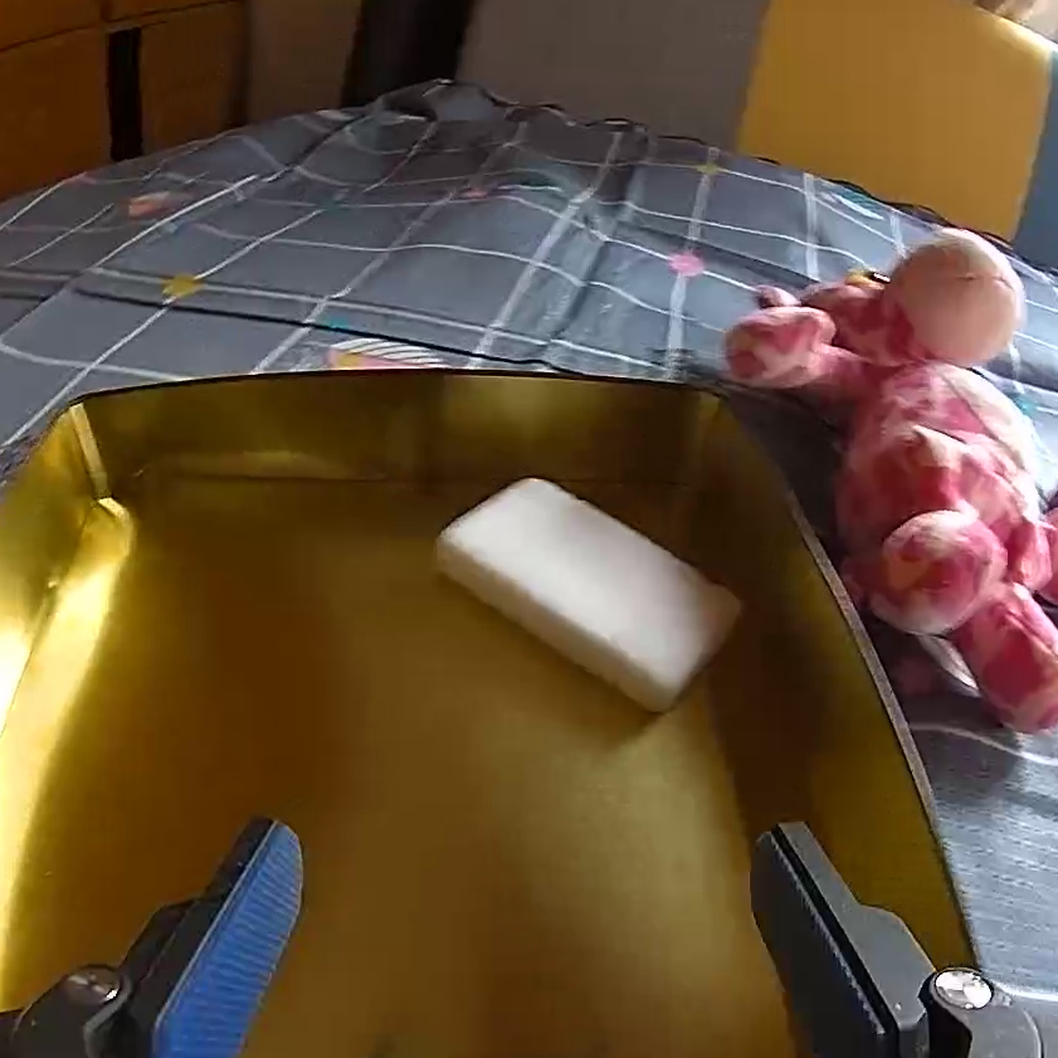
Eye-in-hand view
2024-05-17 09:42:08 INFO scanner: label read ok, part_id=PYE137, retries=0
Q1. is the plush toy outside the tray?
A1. Yes, it's lying on the cloth to the right of the tray.

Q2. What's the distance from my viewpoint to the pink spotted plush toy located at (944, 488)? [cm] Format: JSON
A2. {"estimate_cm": 24}

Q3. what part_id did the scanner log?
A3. PYE137

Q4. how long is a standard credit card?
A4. A standard credit card is about 85.6 mm long.

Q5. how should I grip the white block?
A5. across its narrower width, with light force

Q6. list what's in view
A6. gold tray, white block, pink plush toy, checked cloth, gripper fingers

